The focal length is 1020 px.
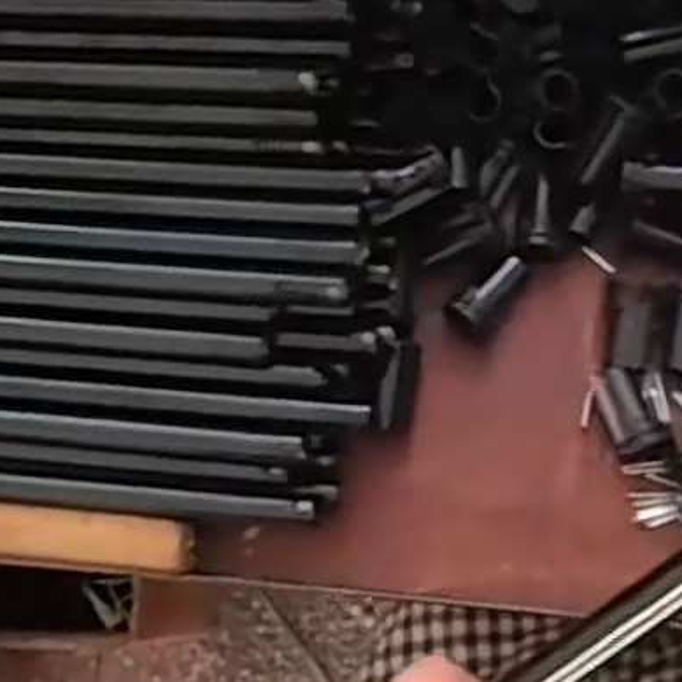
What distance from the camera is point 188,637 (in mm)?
1101

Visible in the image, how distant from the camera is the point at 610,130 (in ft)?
1.233

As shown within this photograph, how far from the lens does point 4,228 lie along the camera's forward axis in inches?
15.14

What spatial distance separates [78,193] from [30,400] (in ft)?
0.250

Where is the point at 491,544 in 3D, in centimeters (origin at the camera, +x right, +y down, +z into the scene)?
(5.9, 7.7, 39.0)

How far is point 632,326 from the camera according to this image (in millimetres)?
388

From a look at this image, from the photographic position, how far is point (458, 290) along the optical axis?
40.8cm

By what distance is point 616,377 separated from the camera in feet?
1.262

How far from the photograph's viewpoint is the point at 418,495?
39.7 cm

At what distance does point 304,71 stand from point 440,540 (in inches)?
7.13

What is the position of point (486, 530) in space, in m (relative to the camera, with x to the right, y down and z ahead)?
(0.057, 0.072, 0.392)

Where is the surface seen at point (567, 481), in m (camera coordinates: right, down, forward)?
(0.089, 0.054, 0.392)

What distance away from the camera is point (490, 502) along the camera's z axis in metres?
0.394

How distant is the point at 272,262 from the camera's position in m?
0.362

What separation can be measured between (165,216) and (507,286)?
0.430 feet

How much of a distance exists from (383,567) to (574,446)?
87 millimetres

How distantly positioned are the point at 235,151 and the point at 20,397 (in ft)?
0.390

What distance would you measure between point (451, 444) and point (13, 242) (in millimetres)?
177
